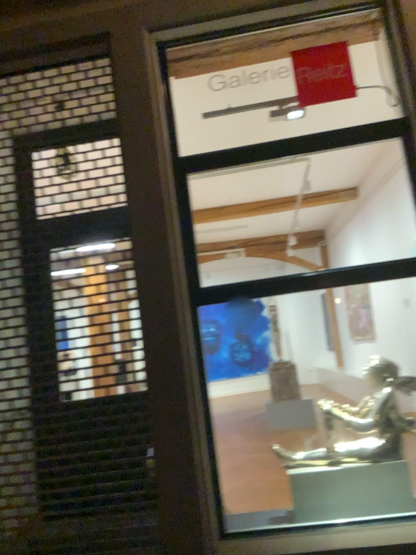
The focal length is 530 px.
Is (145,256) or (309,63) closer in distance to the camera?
(145,256)

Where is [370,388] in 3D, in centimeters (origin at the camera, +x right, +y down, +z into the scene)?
(94, 64, 307)

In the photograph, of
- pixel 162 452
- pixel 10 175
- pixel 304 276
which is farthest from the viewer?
pixel 10 175

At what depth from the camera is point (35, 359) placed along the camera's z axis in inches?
128

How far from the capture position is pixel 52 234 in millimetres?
3313

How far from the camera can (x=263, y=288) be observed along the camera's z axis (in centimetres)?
314

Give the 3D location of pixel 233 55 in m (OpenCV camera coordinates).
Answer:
(0.18, -1.57, 3.68)

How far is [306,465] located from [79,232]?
1982 mm

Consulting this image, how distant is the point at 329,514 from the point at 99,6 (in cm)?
336

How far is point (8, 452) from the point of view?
131 inches

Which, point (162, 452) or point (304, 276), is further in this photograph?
point (304, 276)

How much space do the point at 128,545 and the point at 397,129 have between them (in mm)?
2880

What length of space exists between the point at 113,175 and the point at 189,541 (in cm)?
212

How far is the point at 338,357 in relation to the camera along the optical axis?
306 centimetres

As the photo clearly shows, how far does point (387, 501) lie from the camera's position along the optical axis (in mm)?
3080

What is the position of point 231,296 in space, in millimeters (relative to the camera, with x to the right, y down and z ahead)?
(138, 110, 3141)

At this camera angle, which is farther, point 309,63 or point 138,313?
point 309,63

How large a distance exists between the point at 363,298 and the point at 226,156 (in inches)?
47.1

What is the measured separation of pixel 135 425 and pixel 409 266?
72.2 inches

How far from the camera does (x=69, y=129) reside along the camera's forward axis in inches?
132

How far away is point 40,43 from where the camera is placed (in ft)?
10.9

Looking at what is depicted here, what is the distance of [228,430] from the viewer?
3.07 metres

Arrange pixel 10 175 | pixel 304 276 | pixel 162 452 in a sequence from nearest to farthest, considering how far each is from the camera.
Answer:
pixel 162 452, pixel 304 276, pixel 10 175
